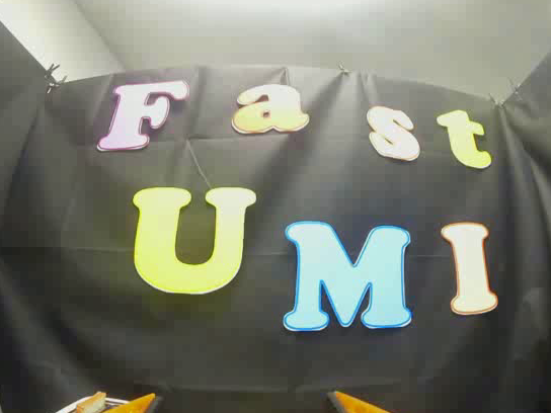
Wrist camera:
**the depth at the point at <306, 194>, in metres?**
0.844 m

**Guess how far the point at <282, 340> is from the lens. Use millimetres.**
680 mm

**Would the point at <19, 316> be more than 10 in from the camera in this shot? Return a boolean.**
true

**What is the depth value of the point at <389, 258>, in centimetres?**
78.2 cm

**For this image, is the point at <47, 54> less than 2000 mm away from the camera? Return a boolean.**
true

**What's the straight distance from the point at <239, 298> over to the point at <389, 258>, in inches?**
15.1 in

